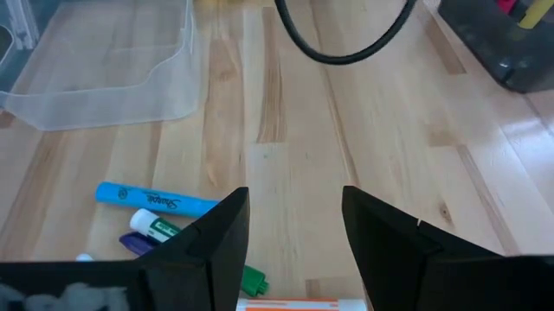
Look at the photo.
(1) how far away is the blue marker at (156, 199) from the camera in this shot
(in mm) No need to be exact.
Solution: 235 millimeters.
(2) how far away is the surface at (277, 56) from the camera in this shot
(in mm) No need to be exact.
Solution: 349 millimeters.
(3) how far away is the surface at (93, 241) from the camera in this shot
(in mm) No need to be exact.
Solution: 233 millimeters.
